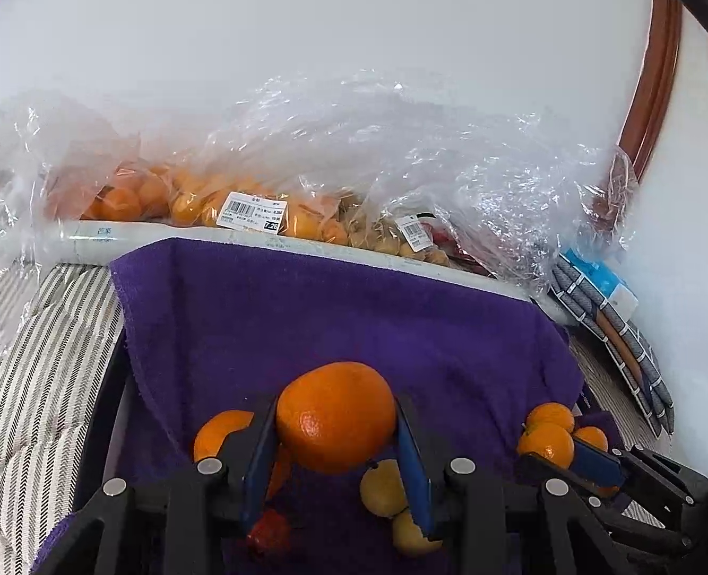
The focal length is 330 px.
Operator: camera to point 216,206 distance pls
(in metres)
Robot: 0.266
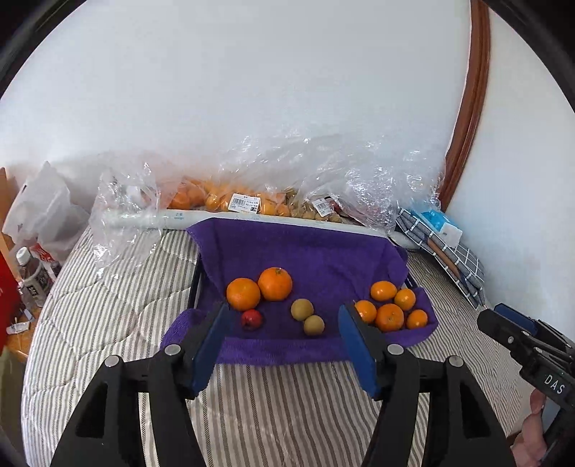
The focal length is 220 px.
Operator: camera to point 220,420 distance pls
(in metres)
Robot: 0.154
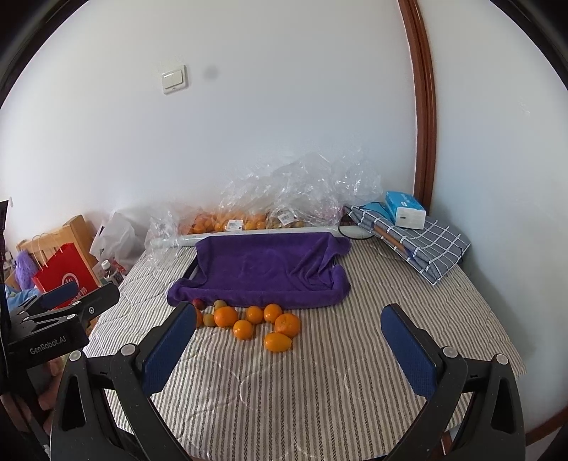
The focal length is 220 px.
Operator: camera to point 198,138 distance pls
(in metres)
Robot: 0.601
